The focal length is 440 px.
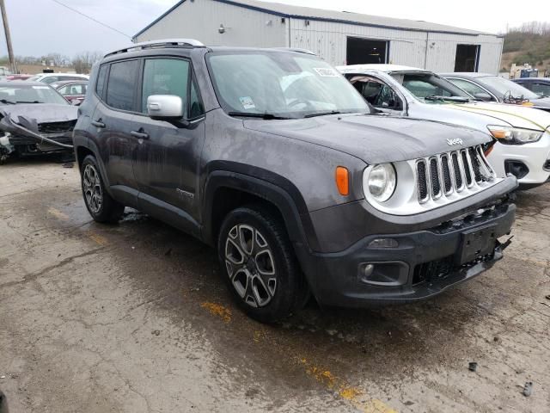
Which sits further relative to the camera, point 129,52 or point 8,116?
point 8,116

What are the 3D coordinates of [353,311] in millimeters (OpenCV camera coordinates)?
(585, 783, 3309)

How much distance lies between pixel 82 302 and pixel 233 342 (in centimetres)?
140

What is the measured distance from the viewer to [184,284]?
3.80 m

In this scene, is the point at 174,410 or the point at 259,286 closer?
the point at 174,410

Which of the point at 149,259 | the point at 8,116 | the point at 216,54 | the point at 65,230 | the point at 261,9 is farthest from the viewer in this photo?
the point at 261,9

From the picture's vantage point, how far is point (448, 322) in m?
3.15

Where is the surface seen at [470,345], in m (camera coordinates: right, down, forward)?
(1.27, 0.90, 2.89)

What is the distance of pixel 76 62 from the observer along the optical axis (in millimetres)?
48031

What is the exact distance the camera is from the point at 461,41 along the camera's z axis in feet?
79.7

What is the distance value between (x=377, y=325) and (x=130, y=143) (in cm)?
272

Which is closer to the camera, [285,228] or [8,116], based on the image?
[285,228]

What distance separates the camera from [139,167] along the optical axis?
13.3ft

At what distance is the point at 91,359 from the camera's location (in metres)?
2.81

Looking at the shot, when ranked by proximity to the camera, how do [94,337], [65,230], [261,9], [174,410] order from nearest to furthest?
[174,410] < [94,337] < [65,230] < [261,9]

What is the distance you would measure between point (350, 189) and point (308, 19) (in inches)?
655

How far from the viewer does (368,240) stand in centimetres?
242

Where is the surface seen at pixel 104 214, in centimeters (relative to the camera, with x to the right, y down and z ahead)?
(-200, 10, 522)

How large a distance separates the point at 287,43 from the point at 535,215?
13.2 m

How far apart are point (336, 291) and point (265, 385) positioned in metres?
0.68

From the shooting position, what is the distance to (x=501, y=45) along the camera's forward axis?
26.7m

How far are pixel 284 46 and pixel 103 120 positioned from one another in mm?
13269

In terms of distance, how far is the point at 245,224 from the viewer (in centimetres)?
298
